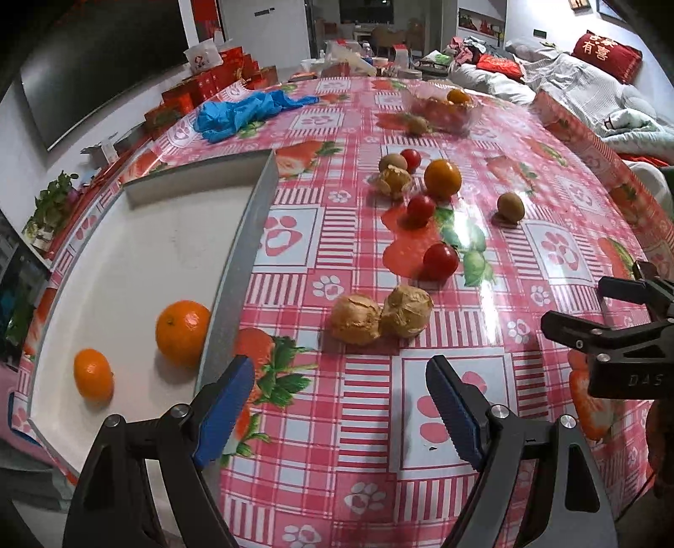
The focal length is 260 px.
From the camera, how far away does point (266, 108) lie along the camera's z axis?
0.345 metres

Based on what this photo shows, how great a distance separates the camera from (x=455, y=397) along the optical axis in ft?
0.264

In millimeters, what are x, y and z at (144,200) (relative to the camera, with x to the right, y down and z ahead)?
(-236, -107, 237)

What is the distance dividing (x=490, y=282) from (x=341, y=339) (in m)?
0.111

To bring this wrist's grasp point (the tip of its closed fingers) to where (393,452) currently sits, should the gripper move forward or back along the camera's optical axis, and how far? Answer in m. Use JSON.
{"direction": "back", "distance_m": 0.020}

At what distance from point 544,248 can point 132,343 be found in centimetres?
34.3

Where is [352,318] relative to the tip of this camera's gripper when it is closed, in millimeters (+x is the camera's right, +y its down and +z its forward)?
(7, -20, 0)

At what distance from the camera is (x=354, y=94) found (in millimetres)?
408

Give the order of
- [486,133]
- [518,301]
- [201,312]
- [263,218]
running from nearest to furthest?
[201,312]
[518,301]
[263,218]
[486,133]

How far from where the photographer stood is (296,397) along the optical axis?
130 mm

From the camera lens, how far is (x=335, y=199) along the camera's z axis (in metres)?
0.215

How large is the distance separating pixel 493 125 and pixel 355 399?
0.469 m

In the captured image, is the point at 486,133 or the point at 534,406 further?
the point at 486,133

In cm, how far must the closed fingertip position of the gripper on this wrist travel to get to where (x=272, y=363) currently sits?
4.0

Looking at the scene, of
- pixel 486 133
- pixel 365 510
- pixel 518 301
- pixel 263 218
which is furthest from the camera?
pixel 486 133

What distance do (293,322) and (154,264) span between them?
0.143 m

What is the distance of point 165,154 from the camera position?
30.2cm

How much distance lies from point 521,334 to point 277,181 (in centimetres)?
24.0

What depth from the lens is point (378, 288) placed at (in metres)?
0.164

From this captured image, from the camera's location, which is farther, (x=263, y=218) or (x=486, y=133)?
(x=486, y=133)

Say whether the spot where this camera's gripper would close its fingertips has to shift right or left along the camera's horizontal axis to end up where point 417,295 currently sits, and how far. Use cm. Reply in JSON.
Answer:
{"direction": "right", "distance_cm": 4.1}

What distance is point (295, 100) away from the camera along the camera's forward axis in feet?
1.292

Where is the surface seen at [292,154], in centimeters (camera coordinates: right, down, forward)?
(-5.3, -15.4, 26.8)

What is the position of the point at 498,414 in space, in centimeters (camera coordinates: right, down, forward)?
(5.2, 4.1, 6.6)

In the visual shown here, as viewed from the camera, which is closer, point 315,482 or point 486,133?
point 315,482

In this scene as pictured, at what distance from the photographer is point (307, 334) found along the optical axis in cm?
15.0

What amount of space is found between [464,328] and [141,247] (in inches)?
11.11
